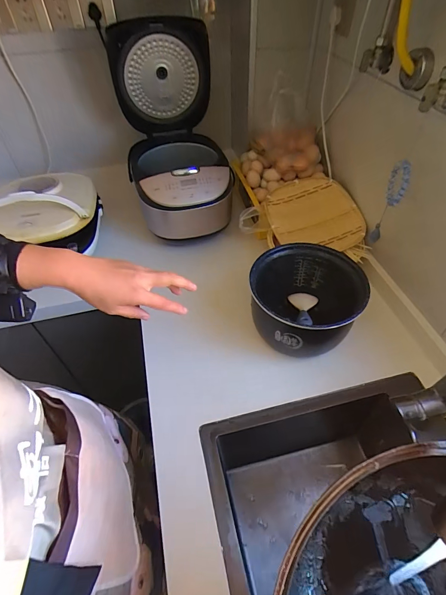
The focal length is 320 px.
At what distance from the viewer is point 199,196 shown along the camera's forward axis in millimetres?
800

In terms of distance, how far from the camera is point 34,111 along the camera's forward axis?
1.042m

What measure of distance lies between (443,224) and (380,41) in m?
0.409

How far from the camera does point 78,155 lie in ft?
3.729

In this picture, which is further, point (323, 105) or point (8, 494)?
point (323, 105)

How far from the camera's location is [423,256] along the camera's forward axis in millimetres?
818

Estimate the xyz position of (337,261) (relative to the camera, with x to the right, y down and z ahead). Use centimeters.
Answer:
(25.0, -7.9, 71.1)

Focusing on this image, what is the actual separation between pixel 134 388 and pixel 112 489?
68.5cm

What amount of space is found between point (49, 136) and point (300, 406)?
1143mm

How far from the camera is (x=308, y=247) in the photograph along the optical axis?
2.341 feet

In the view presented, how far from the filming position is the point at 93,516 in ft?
1.330

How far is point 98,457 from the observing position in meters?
0.450

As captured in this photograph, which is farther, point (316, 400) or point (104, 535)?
point (316, 400)

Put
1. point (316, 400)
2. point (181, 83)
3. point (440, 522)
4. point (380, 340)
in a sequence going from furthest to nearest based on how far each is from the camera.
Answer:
point (181, 83) → point (380, 340) → point (316, 400) → point (440, 522)

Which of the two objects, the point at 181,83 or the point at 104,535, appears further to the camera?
the point at 181,83

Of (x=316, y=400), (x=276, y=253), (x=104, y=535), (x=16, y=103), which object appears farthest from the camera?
(x=16, y=103)

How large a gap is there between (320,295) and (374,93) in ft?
1.659

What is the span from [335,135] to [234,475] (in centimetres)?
93.4

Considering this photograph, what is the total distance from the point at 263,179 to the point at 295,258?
337 millimetres

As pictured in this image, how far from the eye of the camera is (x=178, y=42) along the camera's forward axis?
81.9 cm

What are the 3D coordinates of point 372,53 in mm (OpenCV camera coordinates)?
(298, -487, 648)

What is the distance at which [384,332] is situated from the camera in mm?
788

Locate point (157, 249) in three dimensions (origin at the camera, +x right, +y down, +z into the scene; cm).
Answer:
(-19.3, -14.0, 96.1)
